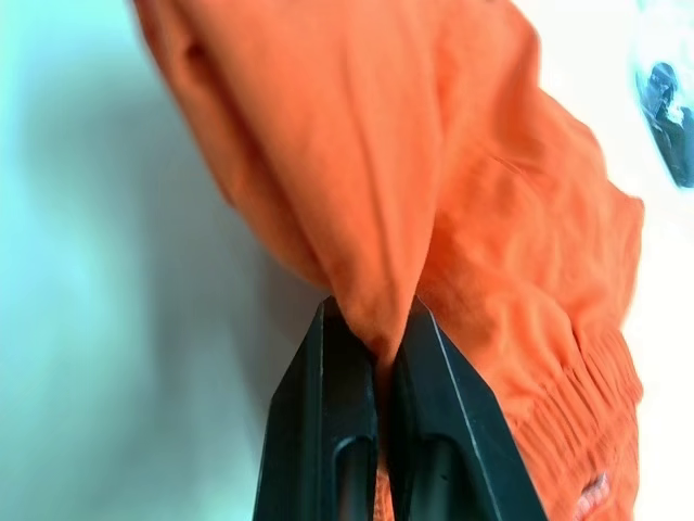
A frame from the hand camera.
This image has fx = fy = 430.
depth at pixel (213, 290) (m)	0.112
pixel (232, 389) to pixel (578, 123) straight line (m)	0.159
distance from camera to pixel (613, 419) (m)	0.150
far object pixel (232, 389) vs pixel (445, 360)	pixel (232, 389)
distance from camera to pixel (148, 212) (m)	0.107
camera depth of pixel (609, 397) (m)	0.150
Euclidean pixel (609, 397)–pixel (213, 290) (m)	0.140
